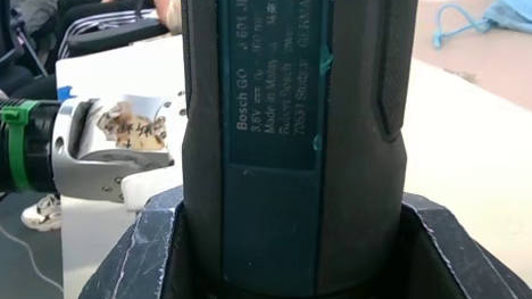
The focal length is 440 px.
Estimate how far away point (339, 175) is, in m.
0.062
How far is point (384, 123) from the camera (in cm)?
6.2
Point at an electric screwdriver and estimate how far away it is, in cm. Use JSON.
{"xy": [298, 25], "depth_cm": 5.8}
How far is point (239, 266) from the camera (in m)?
0.069
